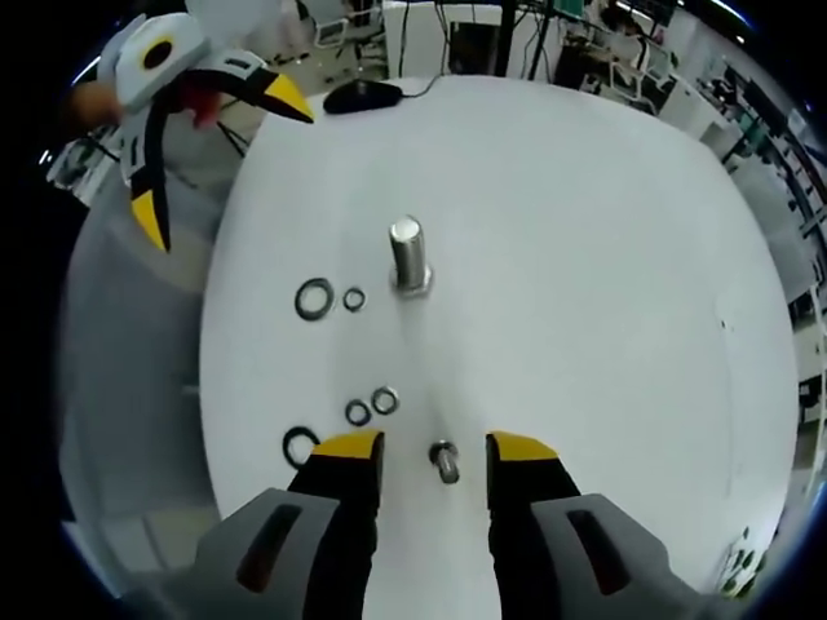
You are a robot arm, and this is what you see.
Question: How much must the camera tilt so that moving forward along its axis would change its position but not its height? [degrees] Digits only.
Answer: 70

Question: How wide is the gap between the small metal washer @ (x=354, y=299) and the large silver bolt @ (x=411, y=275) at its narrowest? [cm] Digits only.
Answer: 2.3

